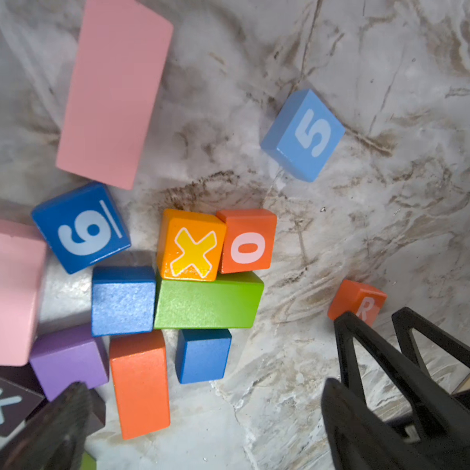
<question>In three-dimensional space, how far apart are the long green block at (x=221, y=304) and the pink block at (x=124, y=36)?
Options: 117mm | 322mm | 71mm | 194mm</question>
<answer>117mm</answer>
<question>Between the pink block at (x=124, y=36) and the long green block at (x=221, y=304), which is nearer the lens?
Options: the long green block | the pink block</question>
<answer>the pink block</answer>
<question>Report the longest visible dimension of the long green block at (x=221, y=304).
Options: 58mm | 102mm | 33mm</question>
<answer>58mm</answer>
